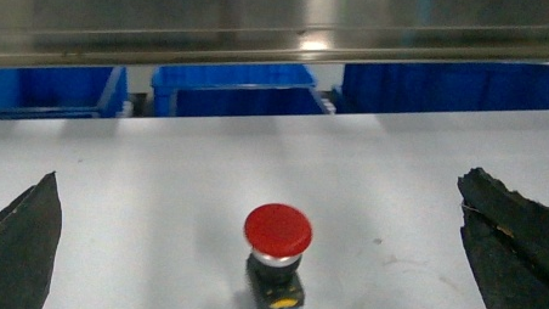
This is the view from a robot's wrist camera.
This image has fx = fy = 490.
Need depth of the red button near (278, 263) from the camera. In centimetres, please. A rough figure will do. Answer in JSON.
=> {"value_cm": 27}
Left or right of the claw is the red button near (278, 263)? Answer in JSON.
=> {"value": "right"}
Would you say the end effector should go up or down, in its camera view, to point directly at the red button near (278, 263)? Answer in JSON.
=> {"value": "down"}
